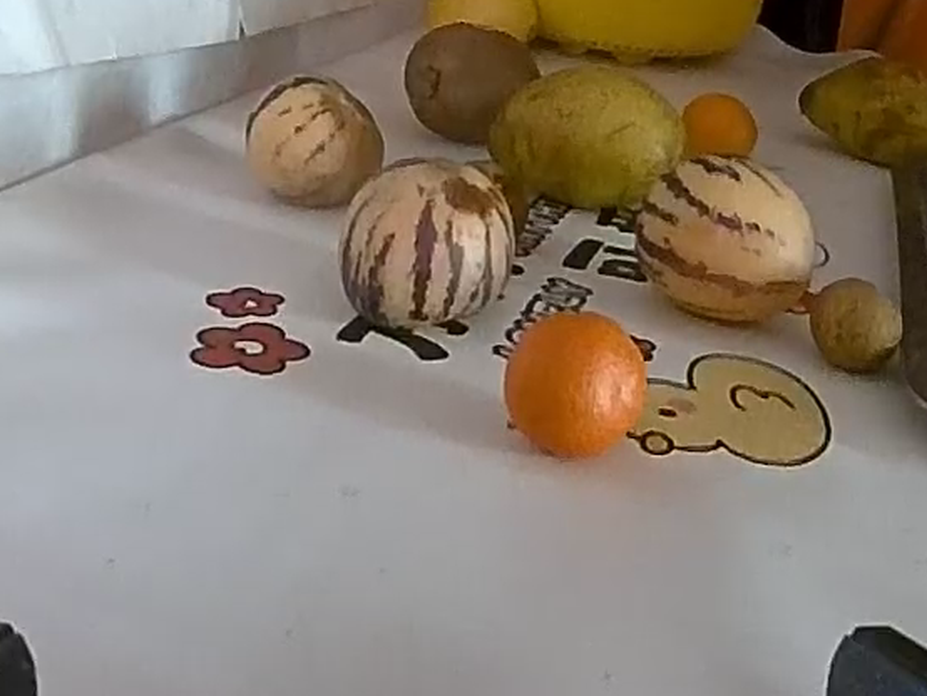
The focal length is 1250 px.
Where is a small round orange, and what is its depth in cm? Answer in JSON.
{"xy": [576, 385], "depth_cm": 27.9}
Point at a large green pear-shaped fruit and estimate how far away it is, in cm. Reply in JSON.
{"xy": [584, 134], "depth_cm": 43.9}
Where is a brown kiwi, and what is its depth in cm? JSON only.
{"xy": [467, 81], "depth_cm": 50.9}
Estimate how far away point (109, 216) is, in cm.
40.8
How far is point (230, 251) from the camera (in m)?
0.392
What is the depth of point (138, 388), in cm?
30.1
